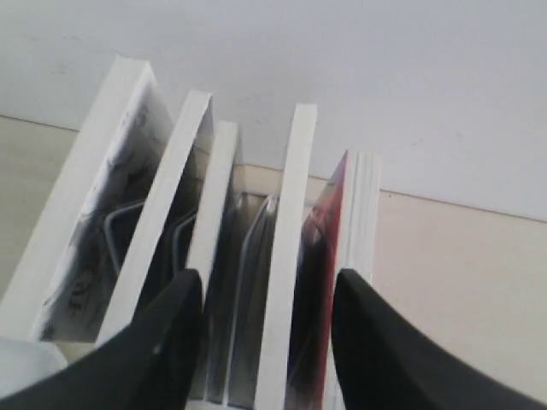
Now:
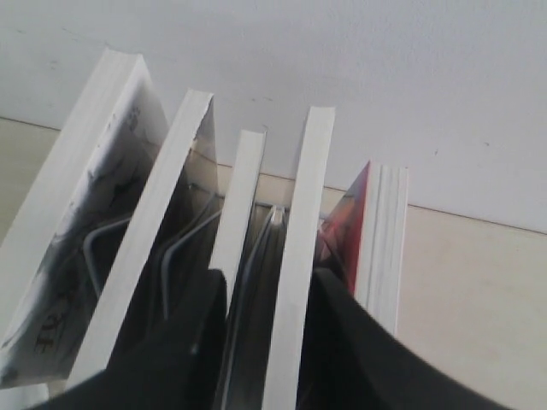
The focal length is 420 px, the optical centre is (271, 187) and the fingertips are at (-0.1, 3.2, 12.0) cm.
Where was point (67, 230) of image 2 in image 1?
[92, 210]
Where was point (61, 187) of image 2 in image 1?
[84, 174]
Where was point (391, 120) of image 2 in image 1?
[370, 114]
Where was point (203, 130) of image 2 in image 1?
[204, 128]
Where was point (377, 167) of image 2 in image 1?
[353, 156]
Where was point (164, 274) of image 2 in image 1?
[174, 247]
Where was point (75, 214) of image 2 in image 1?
[97, 197]
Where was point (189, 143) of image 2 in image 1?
[191, 140]
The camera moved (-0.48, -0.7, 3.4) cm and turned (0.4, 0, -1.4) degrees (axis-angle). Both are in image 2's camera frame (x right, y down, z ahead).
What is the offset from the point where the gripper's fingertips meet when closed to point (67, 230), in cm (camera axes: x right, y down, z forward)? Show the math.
Match in image 1: (92, 210)
Lens distortion: small
Corrected for the turn = (92, 210) rotated by (-0.4, 0, 1.4) degrees = (91, 209)
Parallax in x = 91 - 67 = 24 px
Pixels from centre = 91 - 271 = -180 px
Depth = (focal length * move right - pixels from centre * move ahead) / parallax = (420 * (-0.48) - (-180) * 3.4) / 24 = (-201.6 - (-612)) / 24 = 410.4 / 24 = 17.1 cm
Right of the camera = (x - centre x) * depth / focal length = (67 - 271) * 17.1 / 420 = -8.3 cm
Down from the camera = (y - centre y) * depth / focal length = (230 - 187) * 17.1 / 420 = 1.8 cm
Offset = (right, down, depth) - fingertips = (-8.3, 1.8, 17.1) - (-0.1, 3.2, 12.0) = (-8.2, -1.4, 5.1) cm
Is that point where the fingertips would close? no
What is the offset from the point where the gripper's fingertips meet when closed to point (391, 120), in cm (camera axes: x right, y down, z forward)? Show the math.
Match in image 1: (370, 114)
Lens distortion: small
Corrected for the turn = (370, 114) rotated by (-0.4, 0, 1.4) degrees = (372, 119)
Parallax in x = 372 - 391 = -19 px
Pixels from centre = 372 - 271 = 101 px
Depth = (focal length * move right - pixels from centre * move ahead) / parallax = (420 * (-0.48) - 101 * 3.4) / (-19) = (-201.6 - 343.4) / (-19) = -545 / (-19) = 28.7 cm
Right of the camera = (x - centre x) * depth / focal length = (391 - 271) * 28.7 / 420 = 8.2 cm
Down from the camera = (y - centre y) * depth / focal length = (120 - 187) * 28.7 / 420 = -4.6 cm
Offset = (right, down, depth) - fingertips = (8.2, -4.6, 28.7) - (-0.1, 3.2, 12.0) = (8.3, -7.8, 16.7) cm
Is that point where the fingertips would close? no
